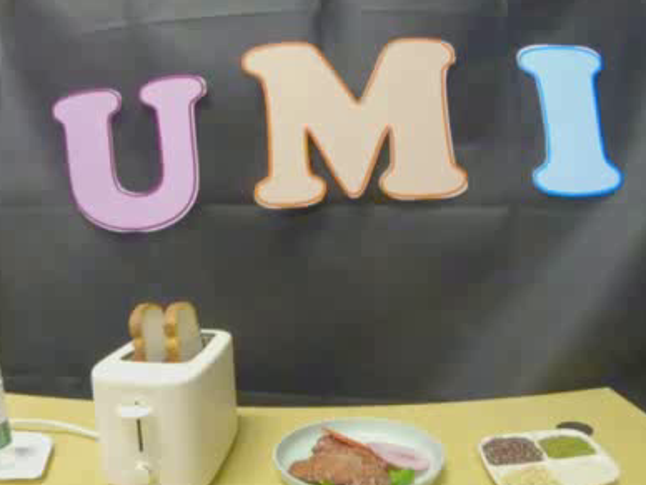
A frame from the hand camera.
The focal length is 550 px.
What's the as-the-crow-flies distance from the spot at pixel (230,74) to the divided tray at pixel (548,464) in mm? about 821 millimeters
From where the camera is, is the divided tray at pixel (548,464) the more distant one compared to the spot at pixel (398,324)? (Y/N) N
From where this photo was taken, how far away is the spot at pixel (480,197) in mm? about 875 millimeters
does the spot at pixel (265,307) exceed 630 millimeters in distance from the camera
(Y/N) Y
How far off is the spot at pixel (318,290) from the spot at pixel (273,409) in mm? about 234 millimeters
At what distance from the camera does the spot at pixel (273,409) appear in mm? about 795 millimeters
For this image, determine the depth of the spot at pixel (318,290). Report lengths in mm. about 897 millimeters
